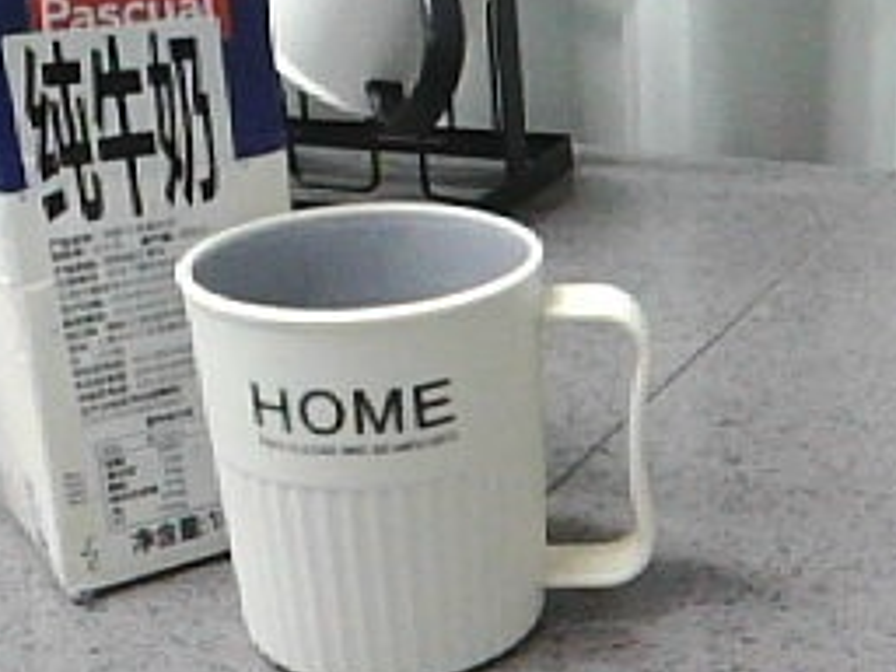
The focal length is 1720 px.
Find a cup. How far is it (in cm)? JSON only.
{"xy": [365, 337], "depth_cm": 36.2}
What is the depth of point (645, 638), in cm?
42.7
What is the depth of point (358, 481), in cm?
37.8
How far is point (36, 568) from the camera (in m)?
0.472
